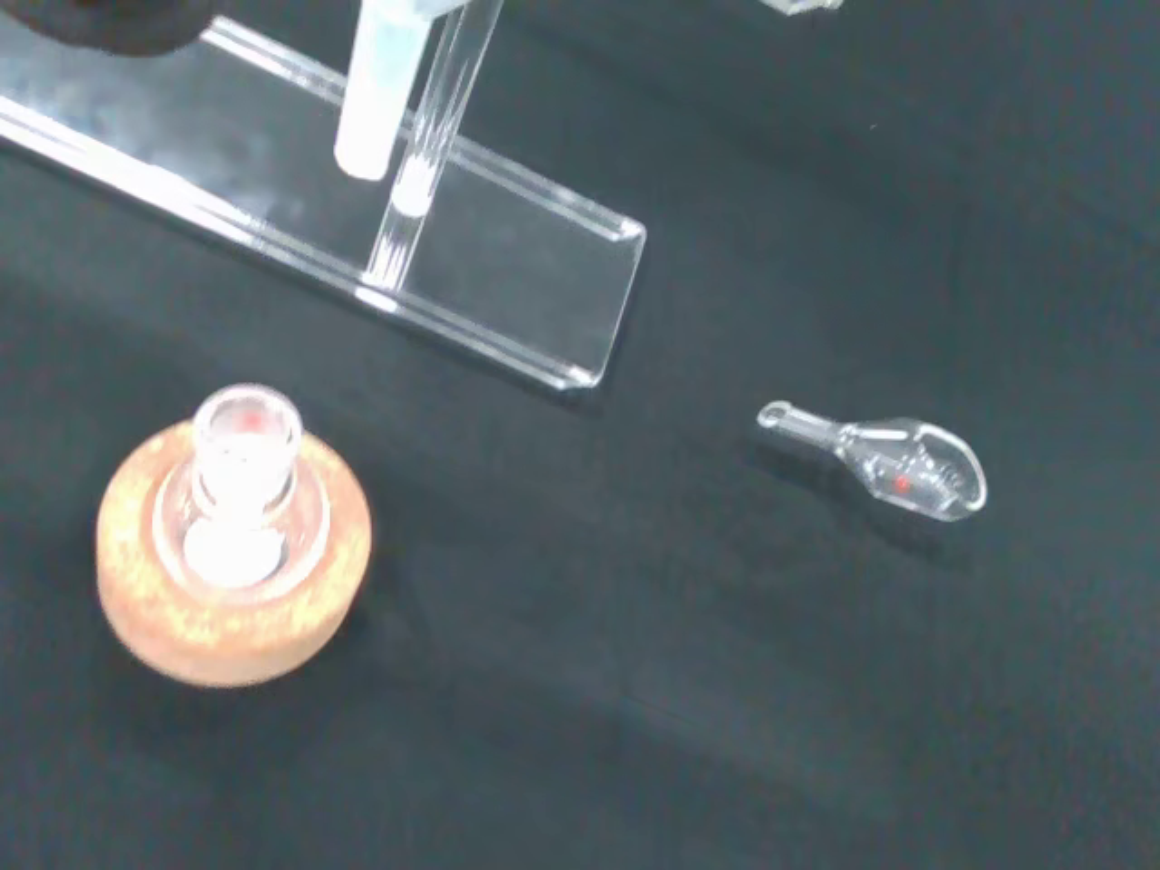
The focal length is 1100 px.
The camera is 348 millimeters above the tabletop.
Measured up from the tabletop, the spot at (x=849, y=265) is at 0 millimeters.
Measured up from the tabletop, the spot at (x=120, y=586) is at 35 millimeters.
